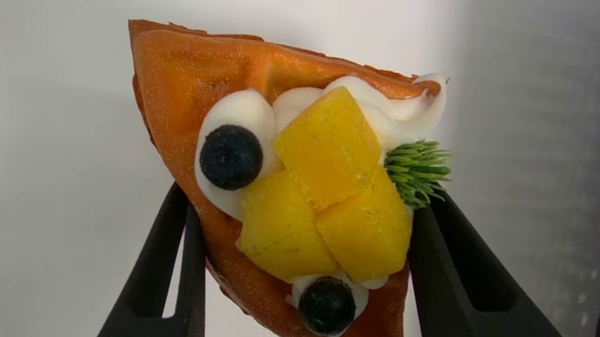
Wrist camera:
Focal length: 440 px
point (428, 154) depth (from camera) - 10.8 centimetres
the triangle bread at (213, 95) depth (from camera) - 11.1 centimetres
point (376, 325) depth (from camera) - 11.6 centimetres
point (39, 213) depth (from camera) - 20.3 centimetres
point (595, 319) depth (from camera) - 20.6 centimetres
